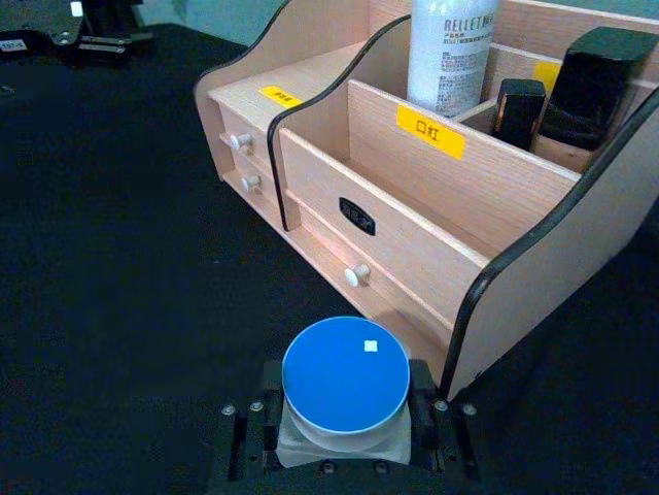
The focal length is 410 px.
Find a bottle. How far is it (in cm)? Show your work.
Location: (451, 30)
Edge pixels: (410, 55), (486, 59)
Size in the image = √((486 − 410)² + (59 − 55)²) = 76 px
True size ≈ 4.2 cm
Distance = focal length × true size / size in the image = 410 × 4.2 / 76 = 22.7 cm
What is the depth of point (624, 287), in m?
0.26
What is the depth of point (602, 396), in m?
0.21
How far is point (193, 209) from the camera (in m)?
0.35
